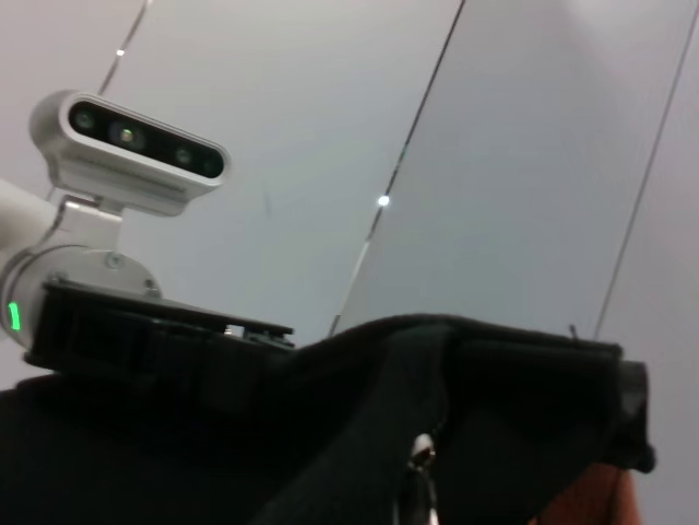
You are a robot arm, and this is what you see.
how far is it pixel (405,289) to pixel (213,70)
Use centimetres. About 35.6 cm, straight-line.
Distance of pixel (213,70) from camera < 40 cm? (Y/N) N
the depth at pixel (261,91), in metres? The camera is 0.828 m from pixel (261,91).
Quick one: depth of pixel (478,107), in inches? About 34.9 in.
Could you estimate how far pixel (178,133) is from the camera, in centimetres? It's 35.3 cm away.
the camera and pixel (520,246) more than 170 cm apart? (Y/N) N
